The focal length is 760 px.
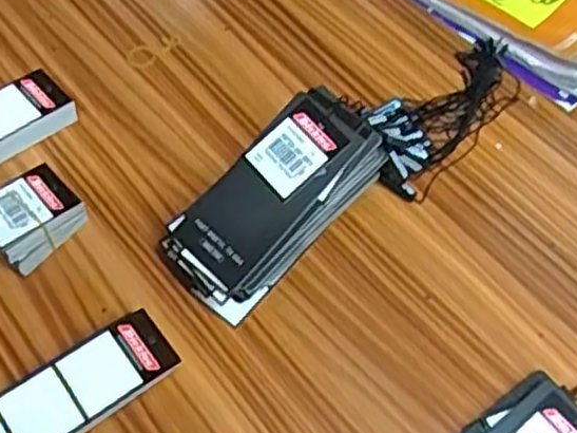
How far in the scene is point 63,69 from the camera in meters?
0.522

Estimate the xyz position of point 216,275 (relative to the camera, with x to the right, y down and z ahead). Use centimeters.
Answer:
(-3.9, 3.1, 41.4)

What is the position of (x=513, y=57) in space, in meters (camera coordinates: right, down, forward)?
(0.164, -0.116, 0.557)

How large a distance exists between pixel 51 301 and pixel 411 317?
20.5 cm

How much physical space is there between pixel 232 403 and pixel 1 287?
0.478 feet

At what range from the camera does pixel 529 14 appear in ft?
1.909

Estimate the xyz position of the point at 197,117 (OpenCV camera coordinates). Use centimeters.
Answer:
(-6.2, -6.8, 51.9)

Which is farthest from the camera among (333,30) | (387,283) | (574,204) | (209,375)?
(333,30)

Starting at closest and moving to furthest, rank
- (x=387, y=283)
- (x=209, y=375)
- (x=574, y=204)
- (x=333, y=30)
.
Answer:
(x=209, y=375)
(x=387, y=283)
(x=574, y=204)
(x=333, y=30)

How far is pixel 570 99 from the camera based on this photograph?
54.6 centimetres

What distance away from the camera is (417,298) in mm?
453

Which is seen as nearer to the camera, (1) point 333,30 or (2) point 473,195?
(2) point 473,195

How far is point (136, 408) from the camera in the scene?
398mm

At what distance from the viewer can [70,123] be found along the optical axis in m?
0.490

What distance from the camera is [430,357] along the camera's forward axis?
0.433 meters

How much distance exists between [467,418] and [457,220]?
0.415ft

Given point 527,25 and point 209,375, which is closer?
point 209,375

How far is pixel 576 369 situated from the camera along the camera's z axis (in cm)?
43.4

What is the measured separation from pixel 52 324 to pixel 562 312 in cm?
29.0

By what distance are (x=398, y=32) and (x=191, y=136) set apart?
0.597 feet

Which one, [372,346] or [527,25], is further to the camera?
[527,25]

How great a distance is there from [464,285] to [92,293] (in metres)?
0.217

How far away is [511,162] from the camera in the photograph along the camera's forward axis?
516 mm
